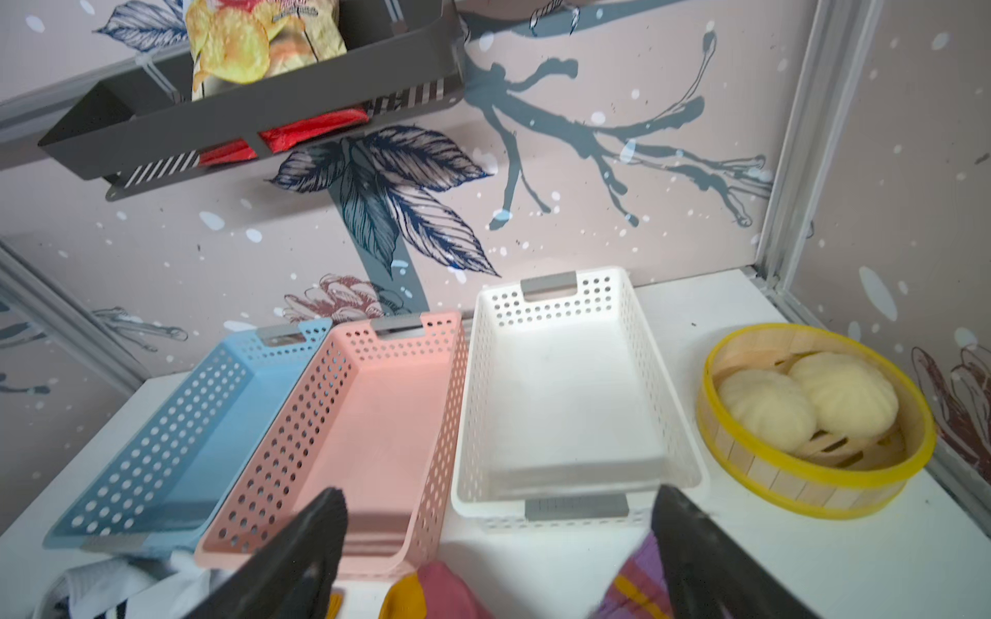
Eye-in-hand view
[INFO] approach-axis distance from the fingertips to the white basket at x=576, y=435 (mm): 235
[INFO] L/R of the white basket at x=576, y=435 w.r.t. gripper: right
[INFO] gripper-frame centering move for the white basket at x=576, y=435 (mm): 89 right, then 215 down
